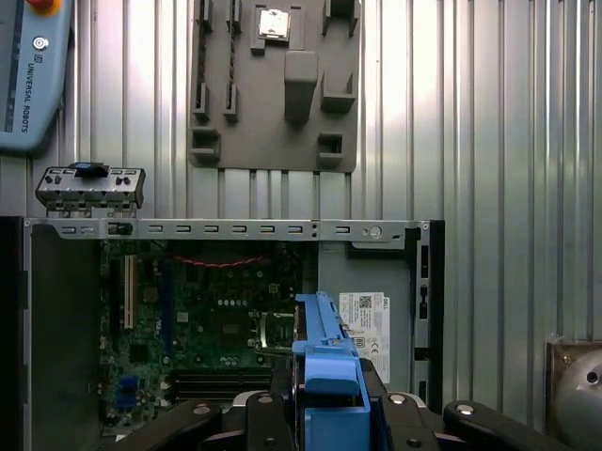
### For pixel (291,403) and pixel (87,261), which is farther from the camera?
Pixel (87,261)

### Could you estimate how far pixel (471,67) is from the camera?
477 mm

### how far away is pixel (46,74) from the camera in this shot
426 mm

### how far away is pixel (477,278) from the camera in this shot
478 mm

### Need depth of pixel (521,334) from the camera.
480 mm

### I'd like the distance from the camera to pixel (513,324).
480 mm

